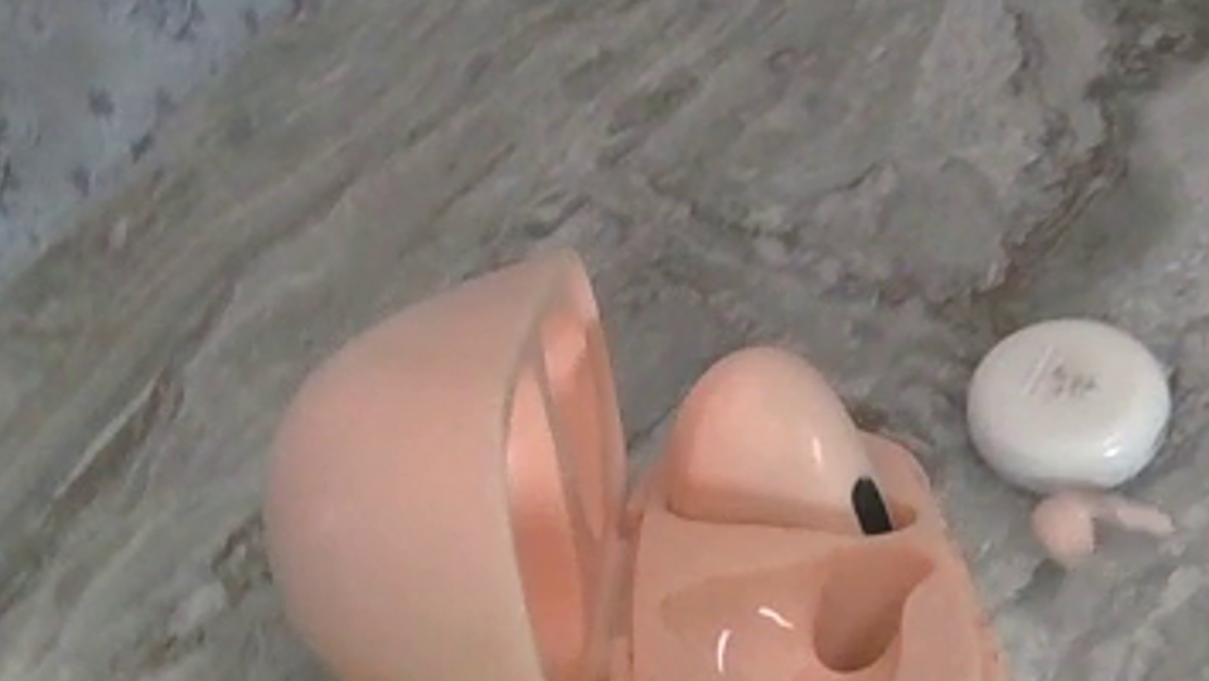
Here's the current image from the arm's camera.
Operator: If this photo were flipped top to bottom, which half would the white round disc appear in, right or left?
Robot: right
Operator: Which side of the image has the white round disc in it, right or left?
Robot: right
